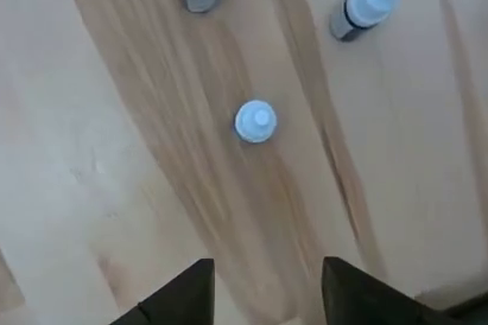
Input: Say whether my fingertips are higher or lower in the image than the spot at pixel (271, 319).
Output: higher
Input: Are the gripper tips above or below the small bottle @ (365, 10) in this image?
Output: below
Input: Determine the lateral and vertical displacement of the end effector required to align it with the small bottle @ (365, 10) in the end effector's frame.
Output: right 46 mm, then up 81 mm
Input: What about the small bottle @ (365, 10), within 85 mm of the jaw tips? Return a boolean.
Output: false
